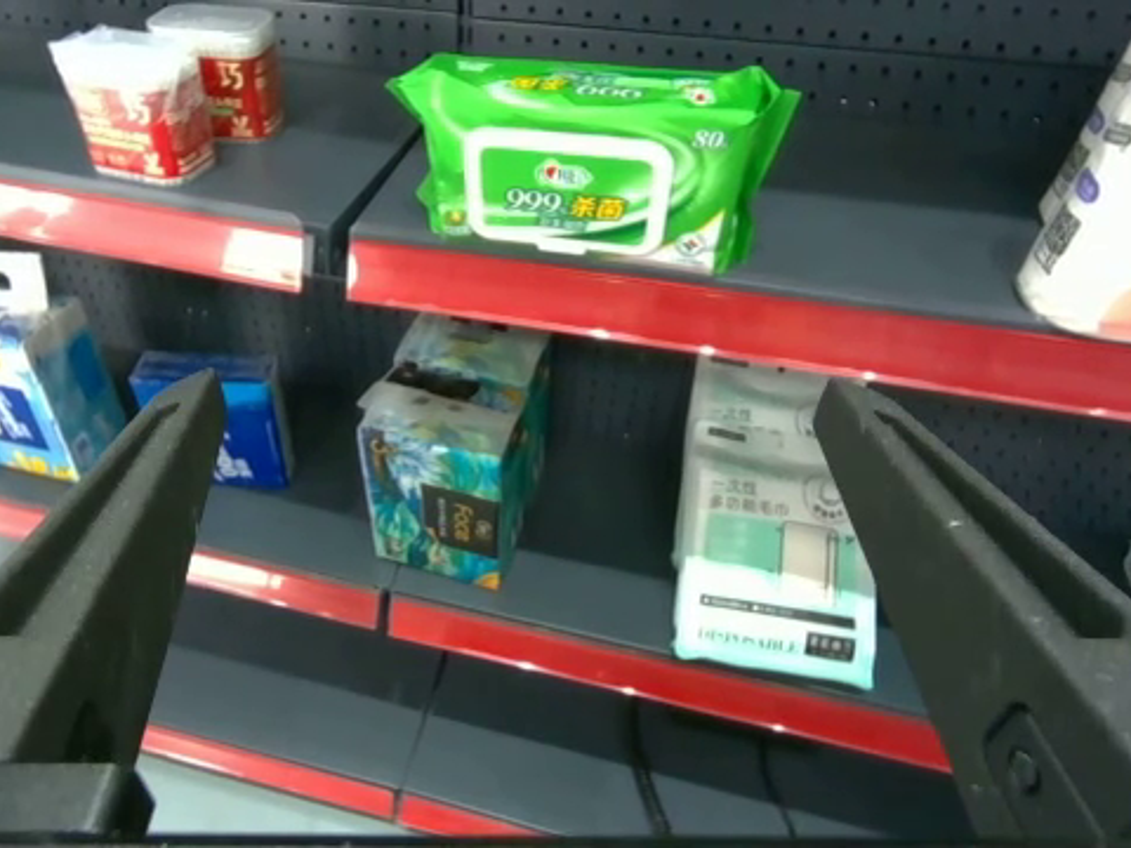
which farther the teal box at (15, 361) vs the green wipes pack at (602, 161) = teal box
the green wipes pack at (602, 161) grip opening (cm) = 10.5
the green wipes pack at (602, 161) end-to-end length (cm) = 18.8
